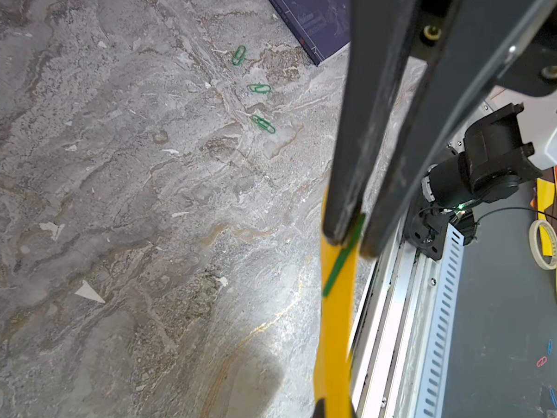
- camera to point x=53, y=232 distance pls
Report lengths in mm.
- approx. 247 millimeters
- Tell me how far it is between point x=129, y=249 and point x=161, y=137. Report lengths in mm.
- approx. 95 millimeters
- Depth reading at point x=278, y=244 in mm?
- approx. 311 millimeters
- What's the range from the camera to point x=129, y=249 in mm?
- approx. 262 millimeters
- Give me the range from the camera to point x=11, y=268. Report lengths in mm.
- approx. 233 millimeters
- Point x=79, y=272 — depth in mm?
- approx. 245 millimeters
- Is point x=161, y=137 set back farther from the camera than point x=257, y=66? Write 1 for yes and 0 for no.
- 0
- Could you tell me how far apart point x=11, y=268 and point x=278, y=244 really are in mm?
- approx. 187 millimeters
